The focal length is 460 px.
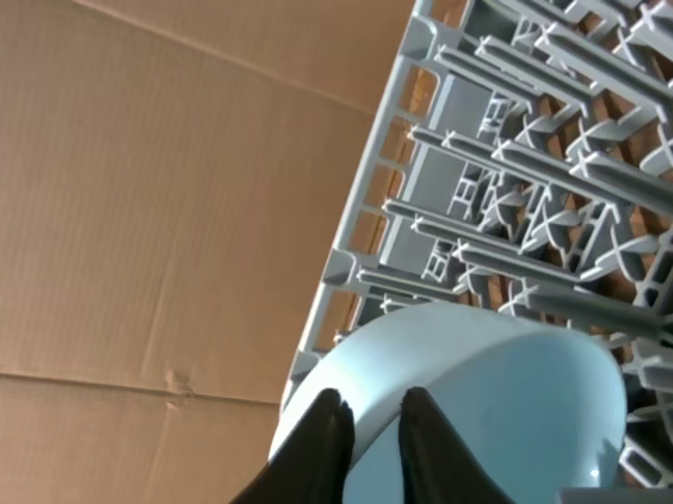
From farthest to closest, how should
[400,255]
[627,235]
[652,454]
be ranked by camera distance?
[400,255] → [627,235] → [652,454]

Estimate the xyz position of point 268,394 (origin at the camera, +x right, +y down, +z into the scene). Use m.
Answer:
(-0.088, 0.186, 0.601)

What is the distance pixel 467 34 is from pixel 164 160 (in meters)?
0.325

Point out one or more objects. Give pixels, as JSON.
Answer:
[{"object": "light blue bowl", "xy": [491, 385]}]

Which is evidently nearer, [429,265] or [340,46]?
[429,265]

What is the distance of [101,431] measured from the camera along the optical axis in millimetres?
557

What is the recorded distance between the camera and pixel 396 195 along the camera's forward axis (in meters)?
0.394

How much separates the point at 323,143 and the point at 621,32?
1.070 feet

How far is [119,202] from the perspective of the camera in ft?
1.616

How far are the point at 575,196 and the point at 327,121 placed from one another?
314 mm

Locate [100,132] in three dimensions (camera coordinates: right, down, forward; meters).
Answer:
(-0.235, -0.120, 0.469)

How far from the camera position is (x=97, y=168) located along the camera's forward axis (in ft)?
1.567

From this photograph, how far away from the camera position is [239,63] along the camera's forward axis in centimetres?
48.3

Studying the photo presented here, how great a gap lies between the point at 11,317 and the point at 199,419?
237 mm

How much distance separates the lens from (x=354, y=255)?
366mm

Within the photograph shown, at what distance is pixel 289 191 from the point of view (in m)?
0.534

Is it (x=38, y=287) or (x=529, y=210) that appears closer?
(x=529, y=210)

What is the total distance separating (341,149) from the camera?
0.535m
